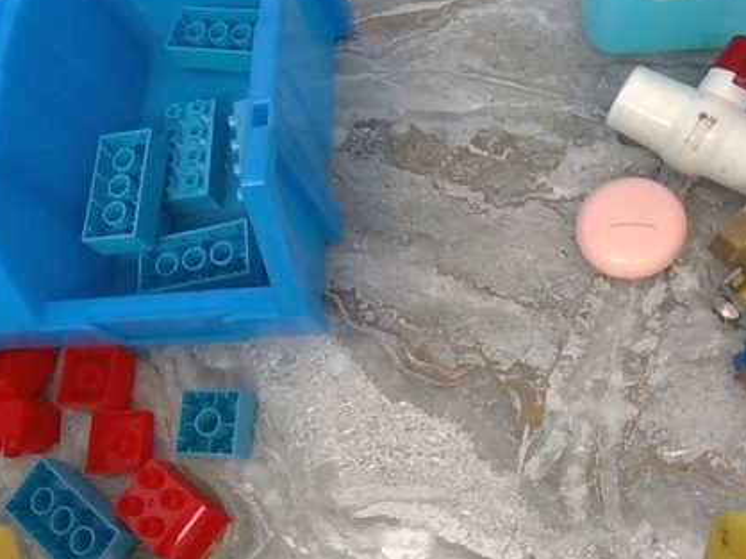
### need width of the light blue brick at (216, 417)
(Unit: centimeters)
Approximately 3.8 cm.

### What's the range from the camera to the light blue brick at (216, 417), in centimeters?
The camera is 34.6 cm from the light blue brick at (216, 417).

